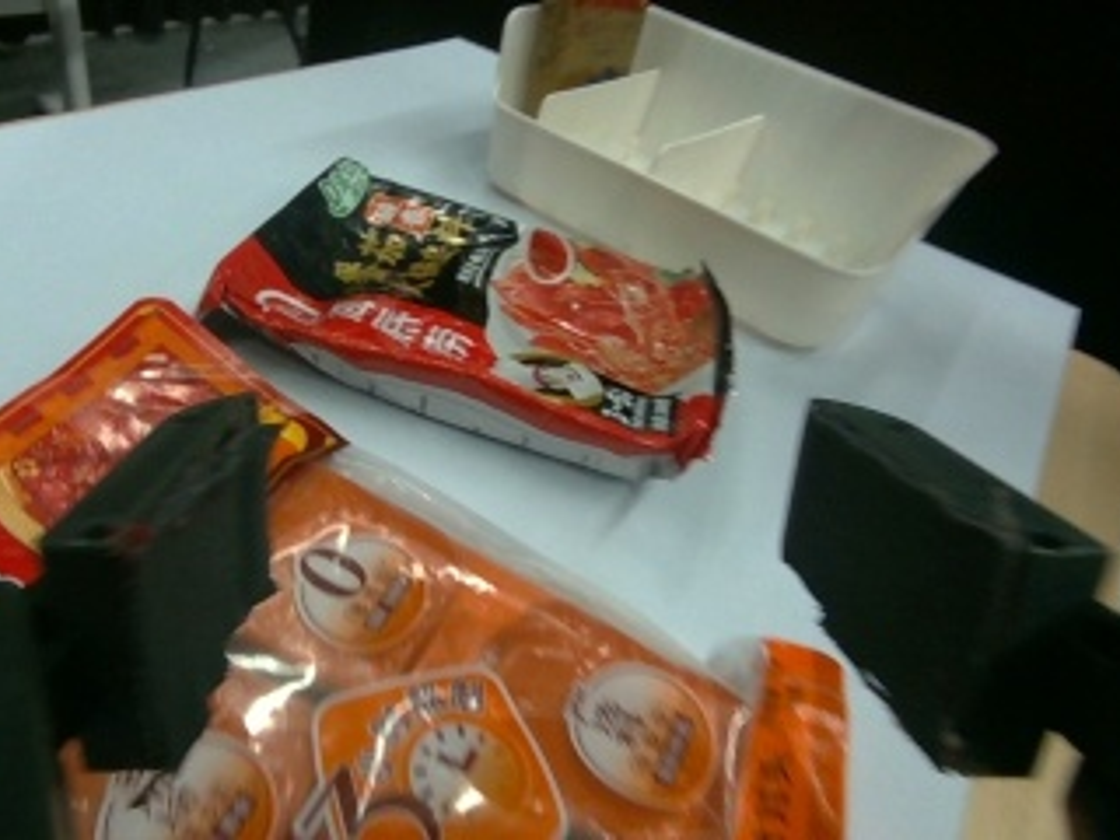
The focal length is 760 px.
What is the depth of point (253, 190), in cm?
39.4
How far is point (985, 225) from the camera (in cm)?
85.0
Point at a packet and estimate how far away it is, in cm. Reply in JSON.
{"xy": [505, 327], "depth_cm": 30.3}
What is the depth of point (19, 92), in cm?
179.9
